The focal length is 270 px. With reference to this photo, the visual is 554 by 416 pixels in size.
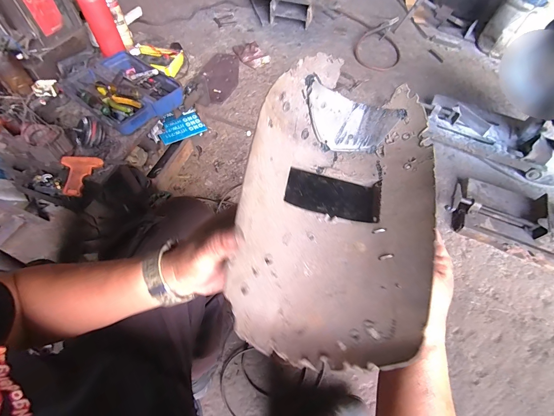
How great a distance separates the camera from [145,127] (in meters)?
0.818

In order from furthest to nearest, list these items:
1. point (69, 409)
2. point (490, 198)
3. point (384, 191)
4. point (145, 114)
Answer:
point (490, 198) > point (145, 114) > point (384, 191) > point (69, 409)

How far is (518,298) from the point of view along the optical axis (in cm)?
89.6

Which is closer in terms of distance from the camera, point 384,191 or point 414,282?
point 414,282

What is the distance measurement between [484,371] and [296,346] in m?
0.847

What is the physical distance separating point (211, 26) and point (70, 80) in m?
1.197

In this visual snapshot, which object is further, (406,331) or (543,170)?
(543,170)

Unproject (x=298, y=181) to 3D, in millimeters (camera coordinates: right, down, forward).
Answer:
(26, -32, 331)

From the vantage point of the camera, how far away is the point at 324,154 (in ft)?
1.140

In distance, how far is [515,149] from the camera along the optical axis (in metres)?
1.176

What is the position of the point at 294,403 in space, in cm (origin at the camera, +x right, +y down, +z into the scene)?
(4.7, 52.2, 73.3)

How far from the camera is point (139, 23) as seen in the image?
5.260 feet

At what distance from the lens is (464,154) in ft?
4.108

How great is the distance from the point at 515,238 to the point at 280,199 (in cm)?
107.7

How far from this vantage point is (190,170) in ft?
3.653

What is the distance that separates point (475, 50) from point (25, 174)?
2.320 meters

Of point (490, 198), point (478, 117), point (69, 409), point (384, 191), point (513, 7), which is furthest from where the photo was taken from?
point (513, 7)

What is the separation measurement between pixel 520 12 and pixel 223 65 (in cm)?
166.9

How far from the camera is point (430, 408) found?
0.241m

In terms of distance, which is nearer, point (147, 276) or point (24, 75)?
point (147, 276)

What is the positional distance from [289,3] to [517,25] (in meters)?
1.313

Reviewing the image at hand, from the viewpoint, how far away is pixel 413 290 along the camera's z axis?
262 millimetres

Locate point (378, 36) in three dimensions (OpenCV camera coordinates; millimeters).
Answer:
(642, -1081, 1733)
